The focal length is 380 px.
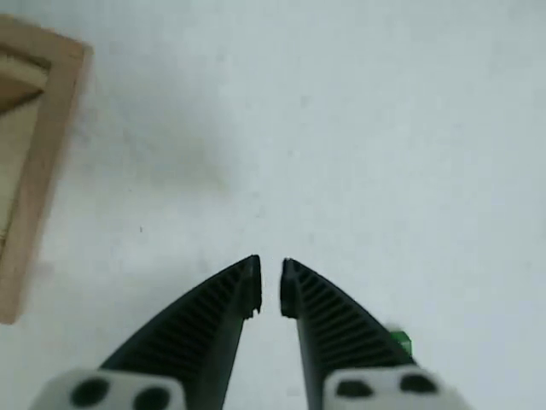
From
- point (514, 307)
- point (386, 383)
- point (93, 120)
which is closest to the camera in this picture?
point (386, 383)

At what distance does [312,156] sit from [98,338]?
128 mm

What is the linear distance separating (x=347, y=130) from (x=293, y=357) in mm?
114

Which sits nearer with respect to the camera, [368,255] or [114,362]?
[114,362]

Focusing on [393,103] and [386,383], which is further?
[393,103]

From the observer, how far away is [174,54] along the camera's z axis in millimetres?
148

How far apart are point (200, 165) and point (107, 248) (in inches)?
2.12

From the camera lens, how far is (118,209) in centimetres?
16.3

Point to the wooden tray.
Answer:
(35, 172)

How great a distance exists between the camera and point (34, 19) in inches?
5.39

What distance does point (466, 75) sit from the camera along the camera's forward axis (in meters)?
0.161

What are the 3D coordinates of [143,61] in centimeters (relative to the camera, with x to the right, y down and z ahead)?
(-5.2, -5.5, 14.8)

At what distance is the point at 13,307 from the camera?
163 mm

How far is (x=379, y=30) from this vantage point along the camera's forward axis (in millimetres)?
153

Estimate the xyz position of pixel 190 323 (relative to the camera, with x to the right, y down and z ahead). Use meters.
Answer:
(-0.022, 0.029, 0.094)

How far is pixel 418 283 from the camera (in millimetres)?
185

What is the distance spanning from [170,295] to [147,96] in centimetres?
8.6

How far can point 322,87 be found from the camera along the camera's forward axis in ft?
0.514
